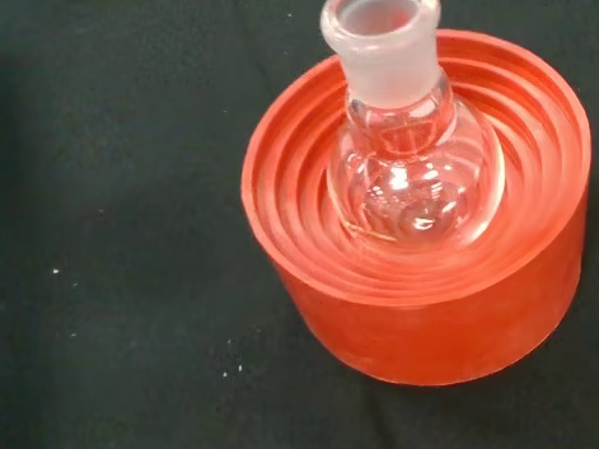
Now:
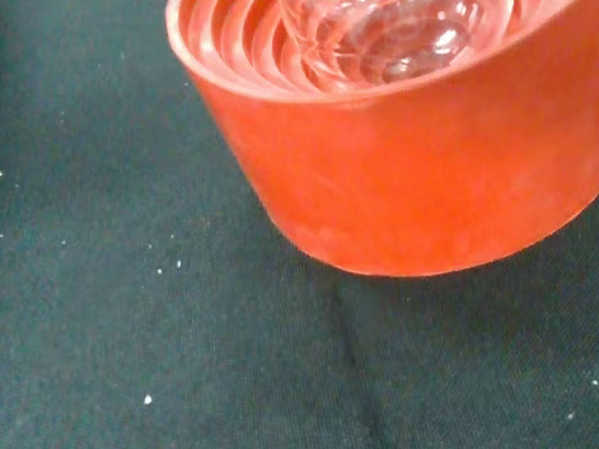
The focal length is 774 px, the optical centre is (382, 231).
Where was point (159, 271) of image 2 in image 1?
[224, 374]
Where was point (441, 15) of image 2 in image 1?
[452, 198]
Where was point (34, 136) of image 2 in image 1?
[81, 232]
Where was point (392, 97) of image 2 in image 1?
[434, 304]
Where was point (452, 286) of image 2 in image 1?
[461, 397]
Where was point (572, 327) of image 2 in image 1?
[551, 434]
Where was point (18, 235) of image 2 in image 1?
[91, 334]
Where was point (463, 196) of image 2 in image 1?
[475, 346]
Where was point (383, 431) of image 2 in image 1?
out of view
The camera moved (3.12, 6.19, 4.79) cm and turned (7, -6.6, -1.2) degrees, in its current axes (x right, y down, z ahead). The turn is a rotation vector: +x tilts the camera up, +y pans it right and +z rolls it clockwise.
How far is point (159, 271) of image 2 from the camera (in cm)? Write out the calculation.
Match in image 1: (224, 374)
Lens distortion: small
With the camera's turn undone = (224, 374) rotated by (-7, 6.6, 1.2) degrees = (308, 469)
Shift in y = 469 - 271 = 198 px
Pixels from centre = 469 - 231 = 238 px
Depth = (focal length * move down - pixels from centre * move ahead) / shift = (774 * 6.19 - 238 * 4.79) / 198 = (4791.06 - 1140.02) / 198 = 3651.04 / 198 = 18.4 cm
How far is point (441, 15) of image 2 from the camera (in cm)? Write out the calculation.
Match in image 1: (452, 198)
Lens distortion: small
With the camera's turn undone = (452, 198) rotated by (-7, 6.6, 1.2) degrees = (543, 296)
Shift in y = 296 - 15 = 281 px
Pixels from centre = 296 - 231 = 65 px
Depth = (focal length * move down - pixels from centre * move ahead) / shift = (774 * 6.19 - 65 * 4.79) / 281 = (4791.06 - 311.35) / 281 = 4479.71 / 281 = 15.9 cm
